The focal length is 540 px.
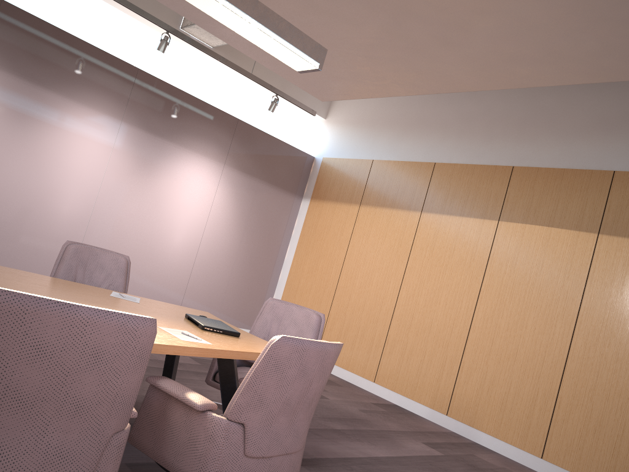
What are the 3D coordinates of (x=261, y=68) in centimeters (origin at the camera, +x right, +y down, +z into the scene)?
(-77, -242, 789)

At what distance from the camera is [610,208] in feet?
17.6

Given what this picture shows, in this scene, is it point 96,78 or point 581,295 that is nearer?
point 581,295

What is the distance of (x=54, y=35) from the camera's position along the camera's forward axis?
6.03m

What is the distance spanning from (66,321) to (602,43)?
3492 millimetres

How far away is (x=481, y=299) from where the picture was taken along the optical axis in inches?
240

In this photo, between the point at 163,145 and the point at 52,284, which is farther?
the point at 163,145

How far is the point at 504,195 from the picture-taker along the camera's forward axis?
622cm

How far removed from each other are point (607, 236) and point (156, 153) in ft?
17.3

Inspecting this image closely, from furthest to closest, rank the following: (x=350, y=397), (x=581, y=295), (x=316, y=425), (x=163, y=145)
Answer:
(x=163, y=145), (x=350, y=397), (x=581, y=295), (x=316, y=425)

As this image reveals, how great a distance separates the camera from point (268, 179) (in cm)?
824

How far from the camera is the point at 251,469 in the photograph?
6.68 feet

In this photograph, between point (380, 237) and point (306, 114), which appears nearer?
point (380, 237)

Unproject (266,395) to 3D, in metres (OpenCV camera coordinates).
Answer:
(-0.18, 0.59, 2.02)

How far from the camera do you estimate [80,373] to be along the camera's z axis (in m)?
1.42

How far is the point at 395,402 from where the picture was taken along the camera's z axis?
21.4 ft

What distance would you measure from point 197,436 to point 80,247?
7.42 feet

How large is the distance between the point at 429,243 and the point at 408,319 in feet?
3.20

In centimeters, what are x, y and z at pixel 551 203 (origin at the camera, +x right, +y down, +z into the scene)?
(253, -35, 581)

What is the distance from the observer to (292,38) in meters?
3.14

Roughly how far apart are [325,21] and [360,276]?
3964mm

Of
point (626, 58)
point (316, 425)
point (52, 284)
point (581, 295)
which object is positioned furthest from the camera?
point (581, 295)

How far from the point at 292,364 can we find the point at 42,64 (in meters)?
5.45
